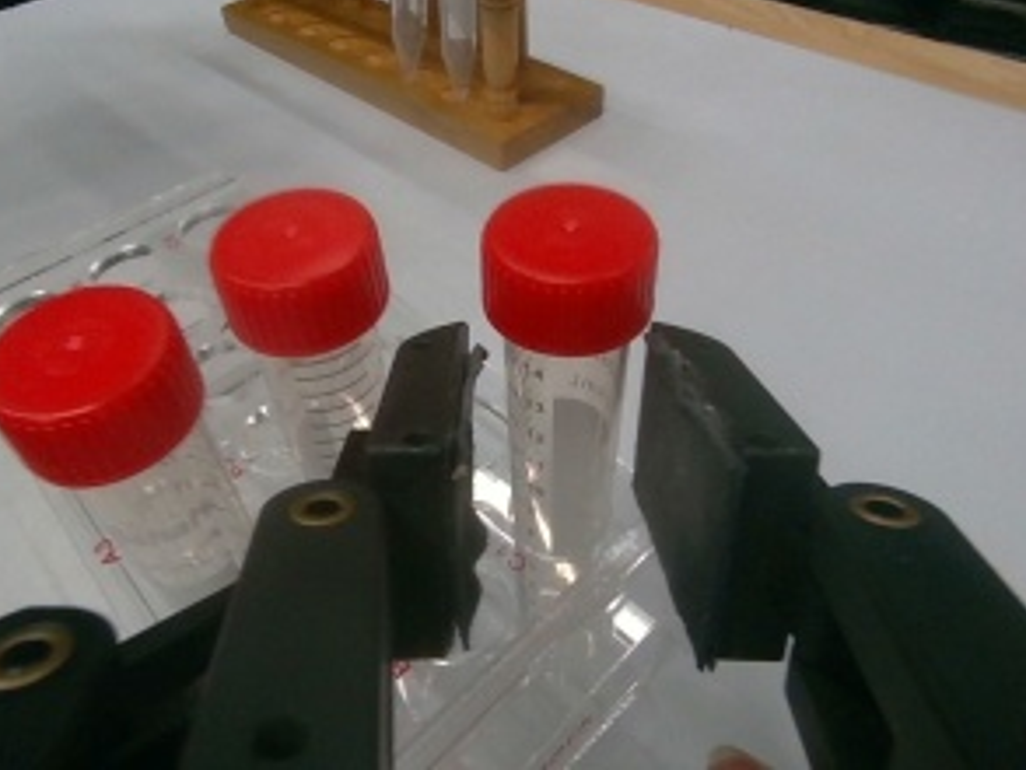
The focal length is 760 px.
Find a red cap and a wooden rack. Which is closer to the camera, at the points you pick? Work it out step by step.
Red cap: pixel (89, 376), depth: about 7.7 cm
Wooden rack: pixel (316, 19), depth: about 42.8 cm
Compare the depths: 7.7 < 42.8
Closer to the camera: red cap
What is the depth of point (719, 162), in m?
0.327
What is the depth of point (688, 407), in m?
0.083
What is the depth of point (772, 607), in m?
0.076
